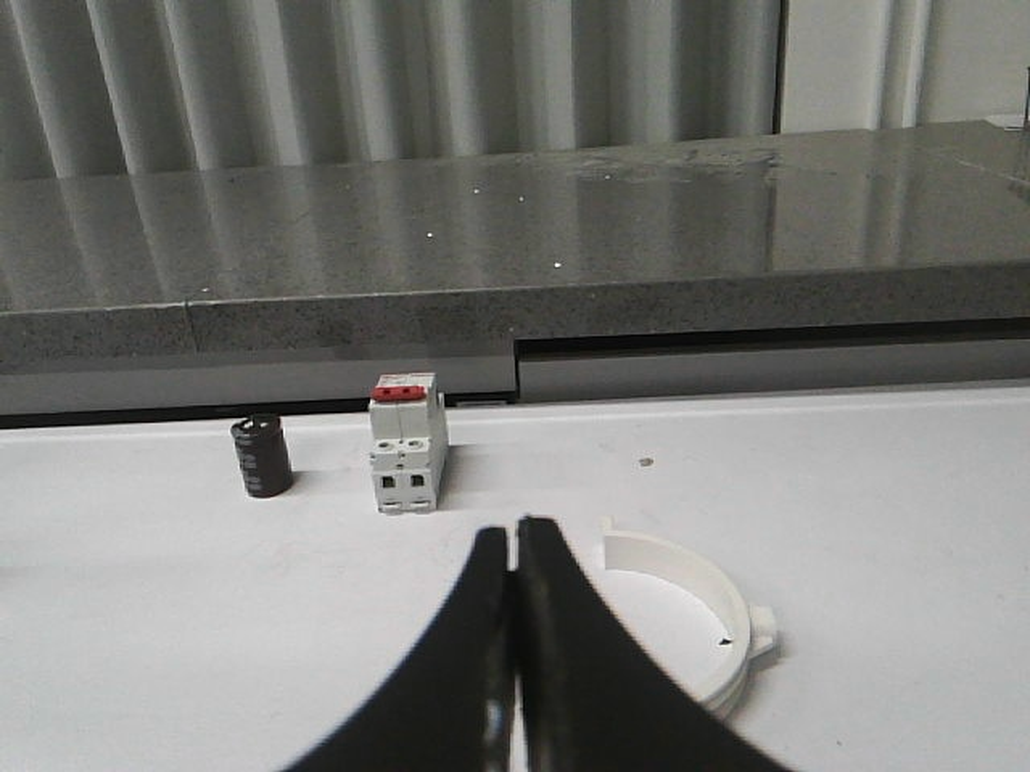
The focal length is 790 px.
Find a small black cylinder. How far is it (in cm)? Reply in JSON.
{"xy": [259, 441], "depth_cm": 48.7}
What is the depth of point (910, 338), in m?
0.573
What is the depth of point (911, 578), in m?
0.396
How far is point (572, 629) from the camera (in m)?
0.083
